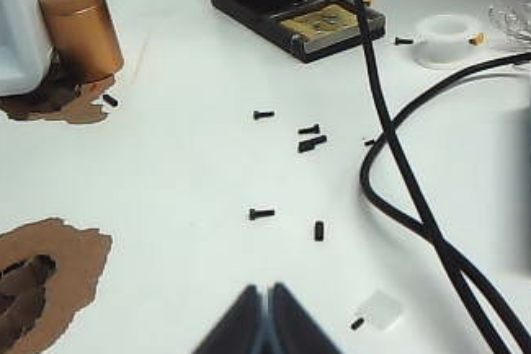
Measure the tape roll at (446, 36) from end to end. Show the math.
True size ≈ 4.8 cm
Endpoints: (417, 41), (483, 37)
Size in pixels = √((483 - 417)² + (41 - 37)²) = 66 px
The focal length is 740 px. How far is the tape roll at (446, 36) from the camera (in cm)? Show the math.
Depth = focal length · true size / size in pixels = 740 · 4.8 / 66 = 53.8 cm
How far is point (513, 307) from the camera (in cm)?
33.1
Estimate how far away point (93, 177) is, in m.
0.454
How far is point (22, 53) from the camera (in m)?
0.540
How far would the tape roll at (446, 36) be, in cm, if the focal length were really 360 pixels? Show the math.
Depth = focal length · true size / size in pixels = 360 · 4.8 / 66 = 26.2 cm
